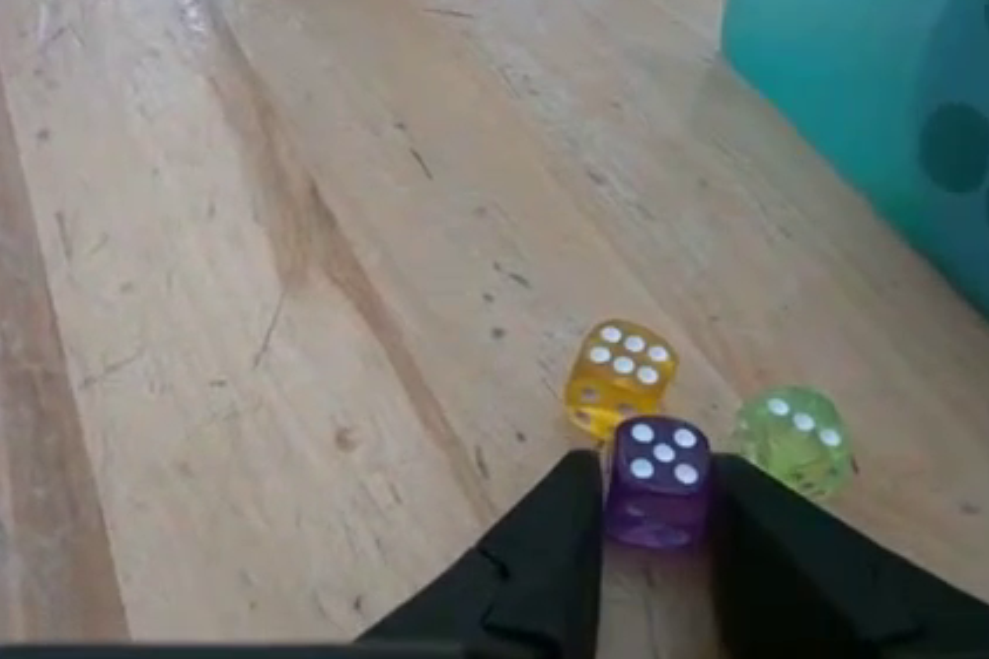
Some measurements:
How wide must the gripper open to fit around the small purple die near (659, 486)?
I'd say 0.012 metres.

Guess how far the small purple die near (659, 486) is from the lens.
It's about 0.093 metres away.

